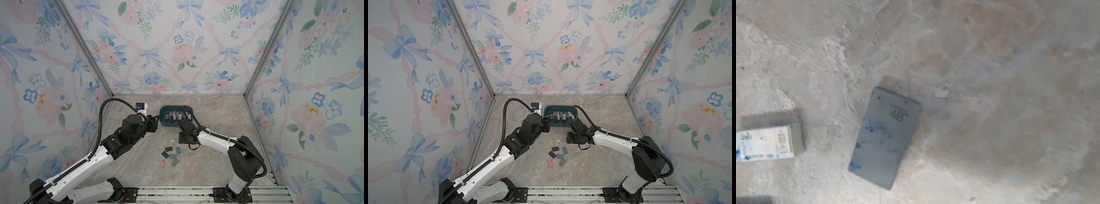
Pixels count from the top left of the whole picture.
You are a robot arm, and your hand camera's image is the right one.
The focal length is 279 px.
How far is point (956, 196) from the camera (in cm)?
14.4
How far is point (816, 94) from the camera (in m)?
0.158
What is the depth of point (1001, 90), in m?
0.136
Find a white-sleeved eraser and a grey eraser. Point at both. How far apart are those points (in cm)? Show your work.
White-sleeved eraser: at (765, 143), depth ≈ 15.4 cm
Grey eraser: at (883, 139), depth ≈ 14.1 cm
Difference in the image plane ≈ 6.5 cm
Depth difference = 15.4 - 14.1 = 1.3 cm
Distance = √(difference in the image plane² + depth difference²) = √(6.5² + 1.3²) = 6.6 cm
